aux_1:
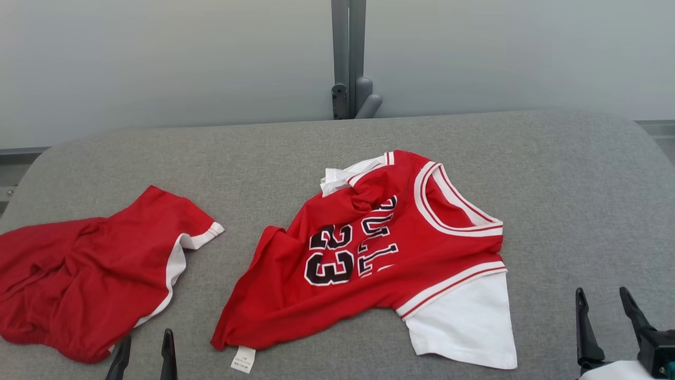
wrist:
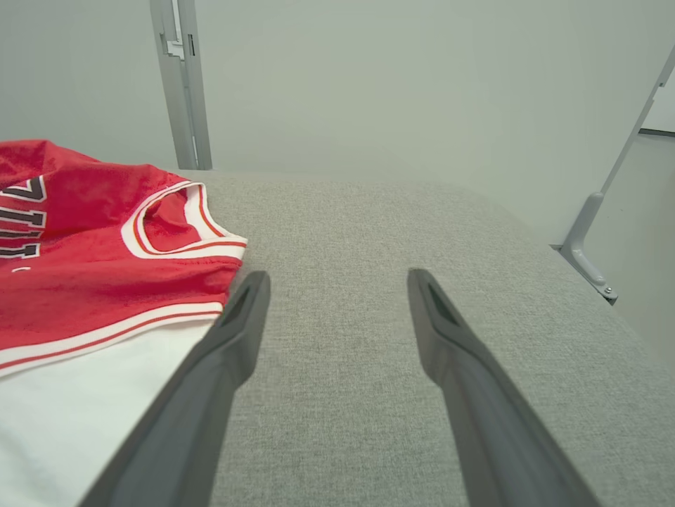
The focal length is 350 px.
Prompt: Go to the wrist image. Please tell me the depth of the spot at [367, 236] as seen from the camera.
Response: Around 34.5 cm.

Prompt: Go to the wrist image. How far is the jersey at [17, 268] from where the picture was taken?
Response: Around 21.1 cm.

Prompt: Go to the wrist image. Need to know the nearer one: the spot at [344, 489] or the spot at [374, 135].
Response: The spot at [344, 489].

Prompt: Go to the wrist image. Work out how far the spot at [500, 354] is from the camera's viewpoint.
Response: Around 24.6 cm.

